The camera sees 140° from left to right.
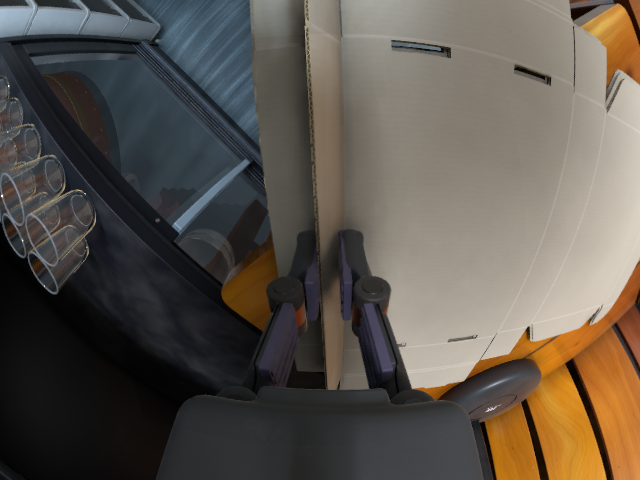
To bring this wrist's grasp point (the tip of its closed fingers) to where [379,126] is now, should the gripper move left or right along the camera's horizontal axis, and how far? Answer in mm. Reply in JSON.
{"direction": "right", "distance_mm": 25}

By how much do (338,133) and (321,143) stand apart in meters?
0.025

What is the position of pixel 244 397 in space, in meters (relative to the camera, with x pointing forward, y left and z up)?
(0.062, 0.021, -0.044)

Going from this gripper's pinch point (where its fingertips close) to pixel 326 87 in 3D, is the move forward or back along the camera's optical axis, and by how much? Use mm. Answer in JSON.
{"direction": "back", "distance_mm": 44}

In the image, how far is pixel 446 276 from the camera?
0.170 meters

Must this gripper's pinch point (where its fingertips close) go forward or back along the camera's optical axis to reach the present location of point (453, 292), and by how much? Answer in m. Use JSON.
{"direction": "forward", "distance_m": 0.042}

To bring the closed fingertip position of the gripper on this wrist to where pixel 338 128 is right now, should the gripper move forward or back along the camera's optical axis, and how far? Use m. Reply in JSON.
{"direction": "back", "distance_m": 0.021}

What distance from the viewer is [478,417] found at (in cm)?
28.7

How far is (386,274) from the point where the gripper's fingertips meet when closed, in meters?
0.054

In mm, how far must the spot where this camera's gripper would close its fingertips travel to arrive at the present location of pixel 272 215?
47

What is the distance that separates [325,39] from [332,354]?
0.186 m

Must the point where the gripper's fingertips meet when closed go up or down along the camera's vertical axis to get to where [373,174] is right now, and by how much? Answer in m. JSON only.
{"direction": "up", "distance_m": 0.047}

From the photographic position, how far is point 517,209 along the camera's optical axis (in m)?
0.140

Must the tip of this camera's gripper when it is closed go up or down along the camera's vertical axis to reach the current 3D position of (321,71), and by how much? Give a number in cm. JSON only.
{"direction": "up", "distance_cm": 7.5}

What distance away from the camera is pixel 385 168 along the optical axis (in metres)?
0.134

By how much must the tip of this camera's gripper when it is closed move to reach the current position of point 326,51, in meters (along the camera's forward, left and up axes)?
(-0.050, 0.003, 0.087)

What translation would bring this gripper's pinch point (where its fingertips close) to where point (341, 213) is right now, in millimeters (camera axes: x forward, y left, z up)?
(5, -6, 27)

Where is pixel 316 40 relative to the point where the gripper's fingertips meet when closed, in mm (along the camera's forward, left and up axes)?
(-61, 7, 84)

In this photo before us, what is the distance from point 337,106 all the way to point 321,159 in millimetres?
32

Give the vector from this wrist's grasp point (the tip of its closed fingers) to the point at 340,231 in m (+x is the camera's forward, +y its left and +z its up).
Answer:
(0.004, -0.006, 0.017)
